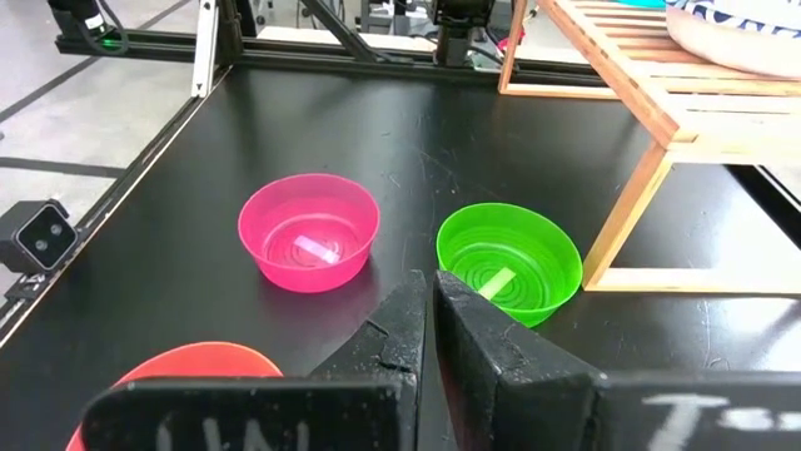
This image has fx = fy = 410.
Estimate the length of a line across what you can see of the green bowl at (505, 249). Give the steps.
Actual size ~ 12.1 cm
Edges: (451, 215), (571, 296)
Size in pixels = sqrt((571 - 451)**2 + (296 - 215)**2) = 145 px
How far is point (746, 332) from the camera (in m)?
0.35
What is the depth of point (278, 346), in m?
0.32
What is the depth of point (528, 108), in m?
0.63
